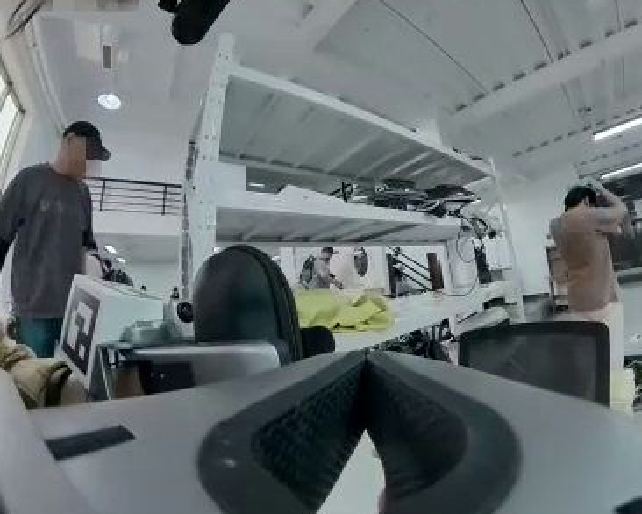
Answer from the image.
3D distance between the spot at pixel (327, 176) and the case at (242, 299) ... 60.1 in
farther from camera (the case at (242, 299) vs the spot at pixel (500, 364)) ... the spot at pixel (500, 364)
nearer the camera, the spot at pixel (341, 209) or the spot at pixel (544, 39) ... the spot at pixel (341, 209)
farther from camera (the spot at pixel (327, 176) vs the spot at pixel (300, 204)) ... the spot at pixel (327, 176)
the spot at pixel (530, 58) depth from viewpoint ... 63.4 in
